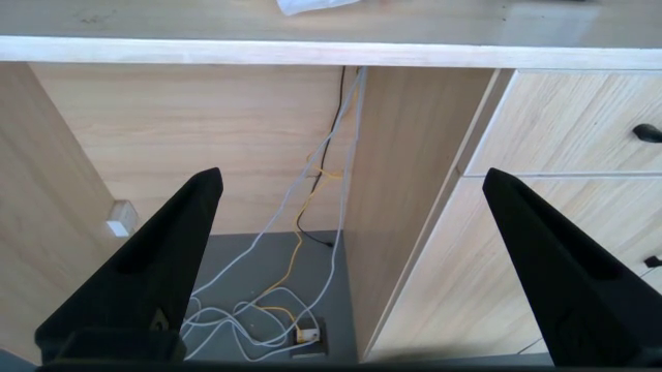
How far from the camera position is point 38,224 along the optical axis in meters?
0.78

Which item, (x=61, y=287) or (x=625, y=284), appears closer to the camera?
(x=625, y=284)

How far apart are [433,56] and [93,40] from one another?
232mm

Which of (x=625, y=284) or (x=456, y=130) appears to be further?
(x=456, y=130)

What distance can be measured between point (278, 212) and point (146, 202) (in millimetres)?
422

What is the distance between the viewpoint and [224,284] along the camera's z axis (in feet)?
3.75

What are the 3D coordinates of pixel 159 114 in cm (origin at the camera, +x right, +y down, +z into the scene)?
(-43.2, -19.6, 86.9)

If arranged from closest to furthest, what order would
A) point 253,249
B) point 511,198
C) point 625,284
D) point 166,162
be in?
1. point 625,284
2. point 511,198
3. point 166,162
4. point 253,249

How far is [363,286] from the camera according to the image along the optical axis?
2.973 ft

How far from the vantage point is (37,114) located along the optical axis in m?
0.78

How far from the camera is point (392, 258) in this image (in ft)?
2.04

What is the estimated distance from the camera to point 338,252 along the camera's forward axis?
48.12 inches

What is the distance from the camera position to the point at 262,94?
0.84 meters

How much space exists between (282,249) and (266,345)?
320 mm

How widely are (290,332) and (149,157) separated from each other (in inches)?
26.01

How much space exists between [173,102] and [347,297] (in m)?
0.77

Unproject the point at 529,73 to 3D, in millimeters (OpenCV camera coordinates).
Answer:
(160, -95, 278)

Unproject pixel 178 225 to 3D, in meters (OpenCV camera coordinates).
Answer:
(-0.041, 0.009, 0.094)

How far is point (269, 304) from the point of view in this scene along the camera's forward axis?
3.635 ft

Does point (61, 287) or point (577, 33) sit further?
point (61, 287)

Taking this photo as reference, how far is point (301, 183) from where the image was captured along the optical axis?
1082 millimetres

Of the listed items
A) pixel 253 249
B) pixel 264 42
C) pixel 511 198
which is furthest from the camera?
pixel 253 249

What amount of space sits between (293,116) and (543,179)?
636 mm
